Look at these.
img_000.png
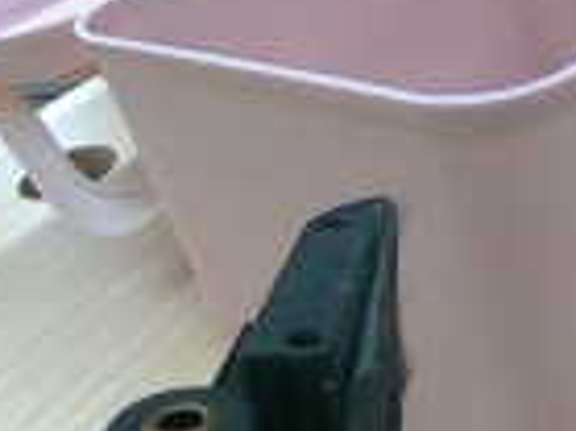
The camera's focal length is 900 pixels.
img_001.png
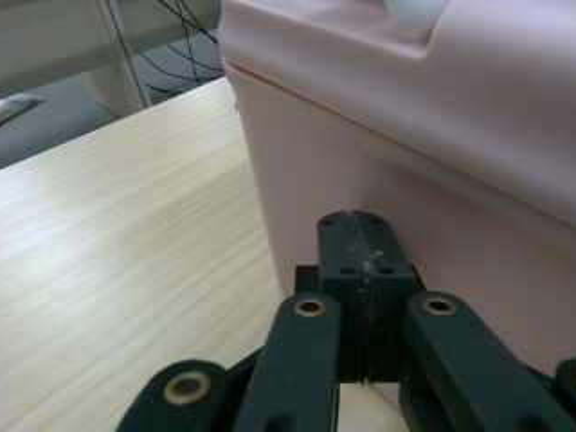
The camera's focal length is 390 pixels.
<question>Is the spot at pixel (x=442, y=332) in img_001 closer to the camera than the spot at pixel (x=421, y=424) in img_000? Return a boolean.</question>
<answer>True</answer>
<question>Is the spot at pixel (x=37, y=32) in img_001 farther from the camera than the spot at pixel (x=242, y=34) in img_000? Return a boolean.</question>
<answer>True</answer>
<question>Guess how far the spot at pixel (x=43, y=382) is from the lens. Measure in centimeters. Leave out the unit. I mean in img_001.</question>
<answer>18.7</answer>
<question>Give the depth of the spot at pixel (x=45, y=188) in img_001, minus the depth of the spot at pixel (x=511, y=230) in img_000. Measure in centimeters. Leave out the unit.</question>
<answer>12.7</answer>
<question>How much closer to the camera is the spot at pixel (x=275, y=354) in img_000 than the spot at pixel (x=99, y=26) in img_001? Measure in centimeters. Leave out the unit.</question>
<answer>124.4</answer>
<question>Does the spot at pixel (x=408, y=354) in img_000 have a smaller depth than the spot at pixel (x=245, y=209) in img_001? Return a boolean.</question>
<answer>True</answer>
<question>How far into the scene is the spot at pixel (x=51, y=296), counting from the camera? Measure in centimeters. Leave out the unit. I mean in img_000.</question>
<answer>39.0</answer>
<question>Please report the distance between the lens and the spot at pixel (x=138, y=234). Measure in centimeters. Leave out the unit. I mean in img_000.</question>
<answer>41.3</answer>
